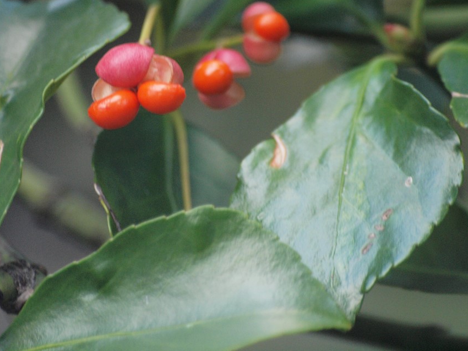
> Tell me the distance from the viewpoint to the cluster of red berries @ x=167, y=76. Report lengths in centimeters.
It's 13.9 cm away.
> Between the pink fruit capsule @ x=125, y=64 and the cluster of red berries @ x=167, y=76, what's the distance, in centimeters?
Somewhere around 0.7 cm.
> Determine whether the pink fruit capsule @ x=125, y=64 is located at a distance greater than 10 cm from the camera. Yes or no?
Yes.
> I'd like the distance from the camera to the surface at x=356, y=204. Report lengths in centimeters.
Close to 12.7 cm.
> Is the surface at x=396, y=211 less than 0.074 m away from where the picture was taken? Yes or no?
No.
